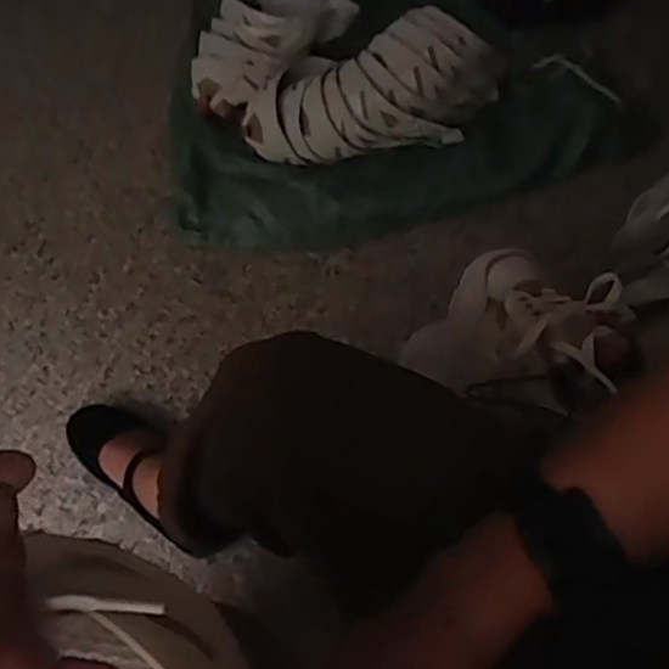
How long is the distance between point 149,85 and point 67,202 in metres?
0.308

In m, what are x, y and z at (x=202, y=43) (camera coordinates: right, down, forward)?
(-0.214, -0.472, 1.184)

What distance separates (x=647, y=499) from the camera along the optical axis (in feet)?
1.060

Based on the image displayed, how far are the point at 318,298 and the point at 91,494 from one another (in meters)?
0.385

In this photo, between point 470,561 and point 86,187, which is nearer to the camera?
point 470,561

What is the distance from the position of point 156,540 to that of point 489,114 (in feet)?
2.473

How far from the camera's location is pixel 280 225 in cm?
105.3

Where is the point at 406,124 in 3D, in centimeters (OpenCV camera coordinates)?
(10.3, -29.8, 104.1)

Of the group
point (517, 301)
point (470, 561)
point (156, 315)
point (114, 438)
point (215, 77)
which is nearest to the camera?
point (470, 561)

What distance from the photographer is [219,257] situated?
105.9cm

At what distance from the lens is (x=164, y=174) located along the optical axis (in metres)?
1.144

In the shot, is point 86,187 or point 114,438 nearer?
point 114,438

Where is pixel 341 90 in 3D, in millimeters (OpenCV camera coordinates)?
(9, -348, 1043)

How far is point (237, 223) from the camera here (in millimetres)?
1059

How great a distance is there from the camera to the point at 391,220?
101.9cm

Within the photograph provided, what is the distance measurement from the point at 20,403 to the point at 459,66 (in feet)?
2.499

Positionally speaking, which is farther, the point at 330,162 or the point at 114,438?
the point at 330,162

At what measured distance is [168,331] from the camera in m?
1.006

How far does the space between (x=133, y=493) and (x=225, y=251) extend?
1.302ft

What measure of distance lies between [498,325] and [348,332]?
1.228ft

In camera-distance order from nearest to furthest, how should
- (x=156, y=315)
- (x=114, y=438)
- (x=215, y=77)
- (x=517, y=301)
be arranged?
(x=517, y=301)
(x=114, y=438)
(x=156, y=315)
(x=215, y=77)

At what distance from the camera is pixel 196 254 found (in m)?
1.063

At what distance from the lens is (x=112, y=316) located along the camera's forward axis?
1.020m
